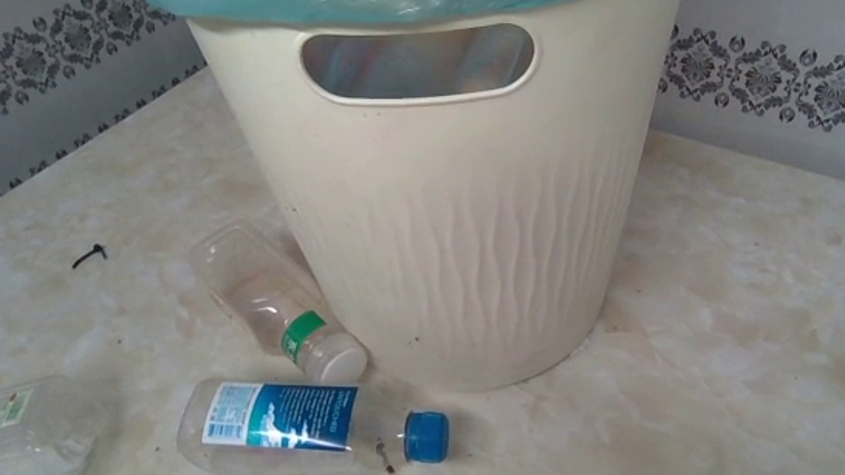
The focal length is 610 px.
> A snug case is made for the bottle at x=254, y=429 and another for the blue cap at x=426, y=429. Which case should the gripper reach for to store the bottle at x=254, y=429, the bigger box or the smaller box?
the bigger box
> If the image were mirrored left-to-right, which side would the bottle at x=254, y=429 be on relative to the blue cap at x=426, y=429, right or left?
right
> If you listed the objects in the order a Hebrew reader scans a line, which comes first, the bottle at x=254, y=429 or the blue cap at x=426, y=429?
the blue cap
